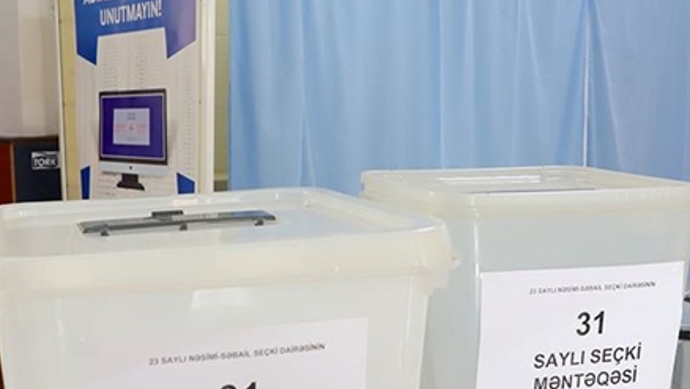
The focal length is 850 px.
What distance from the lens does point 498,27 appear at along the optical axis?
2.52 metres

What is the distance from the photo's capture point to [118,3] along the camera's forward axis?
2.06 meters

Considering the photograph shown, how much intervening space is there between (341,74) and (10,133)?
1.08 m

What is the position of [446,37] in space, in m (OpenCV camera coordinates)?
(0.28, -0.44, 2.39)

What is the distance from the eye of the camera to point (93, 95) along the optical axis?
2184 millimetres

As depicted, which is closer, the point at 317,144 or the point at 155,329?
the point at 155,329

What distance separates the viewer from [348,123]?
2.17m

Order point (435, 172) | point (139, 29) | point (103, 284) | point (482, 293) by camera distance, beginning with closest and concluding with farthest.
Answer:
1. point (103, 284)
2. point (482, 293)
3. point (435, 172)
4. point (139, 29)

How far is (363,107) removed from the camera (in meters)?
2.20

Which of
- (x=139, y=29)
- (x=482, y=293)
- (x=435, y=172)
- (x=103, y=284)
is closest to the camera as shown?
(x=103, y=284)

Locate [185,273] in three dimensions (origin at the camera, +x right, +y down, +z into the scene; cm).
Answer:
(-12, 6, 64)

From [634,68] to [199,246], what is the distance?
8.52 feet

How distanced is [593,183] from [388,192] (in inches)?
12.2

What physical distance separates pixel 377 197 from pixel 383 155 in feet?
4.08

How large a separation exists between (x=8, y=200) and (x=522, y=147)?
60.5 inches

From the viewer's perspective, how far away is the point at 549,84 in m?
2.71

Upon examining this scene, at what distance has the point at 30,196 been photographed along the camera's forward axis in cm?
243

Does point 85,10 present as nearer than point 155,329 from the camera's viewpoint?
No

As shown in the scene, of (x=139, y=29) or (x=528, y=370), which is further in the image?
(x=139, y=29)

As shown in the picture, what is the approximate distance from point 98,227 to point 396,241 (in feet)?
0.86

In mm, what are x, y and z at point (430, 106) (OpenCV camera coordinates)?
(234, -242, 2359)

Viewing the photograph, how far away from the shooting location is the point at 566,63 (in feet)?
8.96

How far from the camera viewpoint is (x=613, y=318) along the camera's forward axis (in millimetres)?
900
